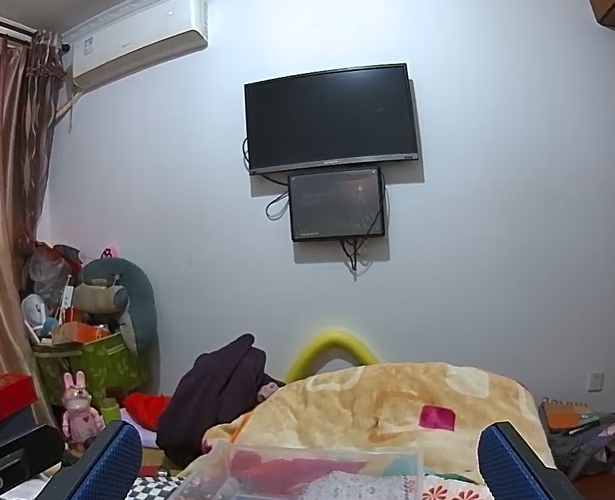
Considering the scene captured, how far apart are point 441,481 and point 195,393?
29.73 inches

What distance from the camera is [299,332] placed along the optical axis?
179.7cm

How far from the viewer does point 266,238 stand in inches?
71.51

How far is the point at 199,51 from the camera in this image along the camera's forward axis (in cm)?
185.9

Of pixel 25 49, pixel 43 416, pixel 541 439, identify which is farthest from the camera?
pixel 25 49

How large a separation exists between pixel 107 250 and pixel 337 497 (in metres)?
1.959

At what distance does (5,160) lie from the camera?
1702 mm

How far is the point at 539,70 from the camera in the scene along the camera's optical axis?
4.954 feet

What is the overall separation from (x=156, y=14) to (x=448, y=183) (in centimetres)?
168.8

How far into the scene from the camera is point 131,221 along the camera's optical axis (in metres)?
1.968

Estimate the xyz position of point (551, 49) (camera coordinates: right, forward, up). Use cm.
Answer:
(113.3, 148.9, 100.5)

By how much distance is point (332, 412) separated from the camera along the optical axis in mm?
914

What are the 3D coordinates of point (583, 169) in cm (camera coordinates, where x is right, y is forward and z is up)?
(122.7, 148.5, 41.3)

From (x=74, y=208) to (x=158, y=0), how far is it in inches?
51.09

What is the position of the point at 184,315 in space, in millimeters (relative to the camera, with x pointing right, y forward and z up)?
(-609, 1915, -314)

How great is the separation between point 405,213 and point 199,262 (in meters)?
0.979

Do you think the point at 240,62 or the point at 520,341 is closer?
the point at 520,341

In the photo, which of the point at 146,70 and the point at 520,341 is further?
the point at 146,70

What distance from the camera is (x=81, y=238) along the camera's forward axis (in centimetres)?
204.6

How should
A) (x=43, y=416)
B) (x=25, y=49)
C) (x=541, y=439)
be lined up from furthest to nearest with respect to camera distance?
(x=25, y=49) → (x=43, y=416) → (x=541, y=439)

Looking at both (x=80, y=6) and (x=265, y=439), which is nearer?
(x=265, y=439)

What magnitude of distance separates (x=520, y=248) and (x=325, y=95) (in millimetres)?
1059

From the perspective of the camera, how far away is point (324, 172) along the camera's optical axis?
65.83 inches
